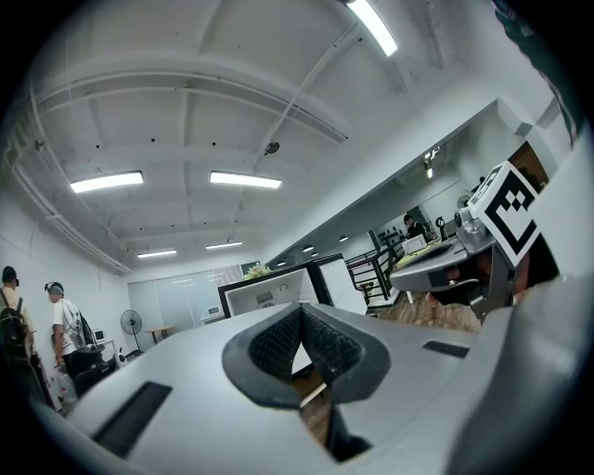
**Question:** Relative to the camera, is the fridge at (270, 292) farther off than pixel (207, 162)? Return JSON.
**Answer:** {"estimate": false}

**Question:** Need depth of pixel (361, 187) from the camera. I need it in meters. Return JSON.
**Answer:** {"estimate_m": 2.5}

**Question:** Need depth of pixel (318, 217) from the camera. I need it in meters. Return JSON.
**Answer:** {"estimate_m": 3.5}

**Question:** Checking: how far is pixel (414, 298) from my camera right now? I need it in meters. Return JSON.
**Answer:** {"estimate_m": 1.9}

